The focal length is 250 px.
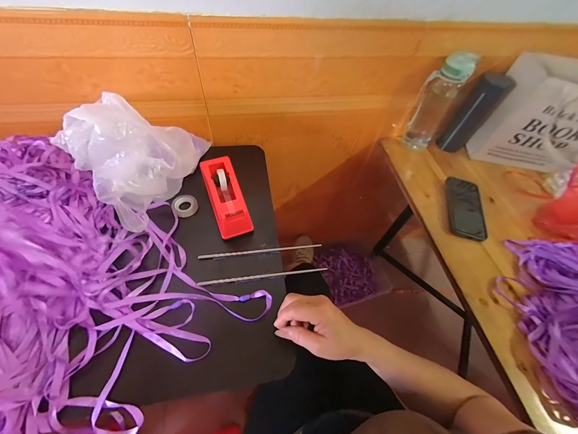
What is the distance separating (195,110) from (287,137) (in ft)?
0.749

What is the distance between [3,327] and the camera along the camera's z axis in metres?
0.322

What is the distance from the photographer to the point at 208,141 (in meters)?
0.608

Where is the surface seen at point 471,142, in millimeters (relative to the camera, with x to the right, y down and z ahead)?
(512, -208, 692)

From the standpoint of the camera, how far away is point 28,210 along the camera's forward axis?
42.1 centimetres

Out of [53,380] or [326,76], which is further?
[326,76]

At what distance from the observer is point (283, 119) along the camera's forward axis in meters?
0.610

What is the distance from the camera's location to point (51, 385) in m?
0.318

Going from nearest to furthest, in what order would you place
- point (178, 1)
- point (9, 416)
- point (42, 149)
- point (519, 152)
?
point (9, 416), point (178, 1), point (42, 149), point (519, 152)

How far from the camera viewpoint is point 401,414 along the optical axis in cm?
31.3

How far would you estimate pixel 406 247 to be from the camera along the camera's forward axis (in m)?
1.363

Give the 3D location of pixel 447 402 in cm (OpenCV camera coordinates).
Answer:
(21.6, 25.2, 33.6)

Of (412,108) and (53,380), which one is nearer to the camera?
(53,380)

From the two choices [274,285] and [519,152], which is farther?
[519,152]

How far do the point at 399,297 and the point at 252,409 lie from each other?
1.067m

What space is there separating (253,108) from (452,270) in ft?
1.832

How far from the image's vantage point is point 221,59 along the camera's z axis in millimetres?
471

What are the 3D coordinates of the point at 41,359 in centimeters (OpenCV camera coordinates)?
(-33.7, 19.3, 33.6)

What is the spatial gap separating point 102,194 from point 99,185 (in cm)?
1.5

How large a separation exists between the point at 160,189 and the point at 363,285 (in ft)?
3.223

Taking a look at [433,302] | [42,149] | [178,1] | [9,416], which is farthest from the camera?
[433,302]

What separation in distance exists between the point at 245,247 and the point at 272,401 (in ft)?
0.937

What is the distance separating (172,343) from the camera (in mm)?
362
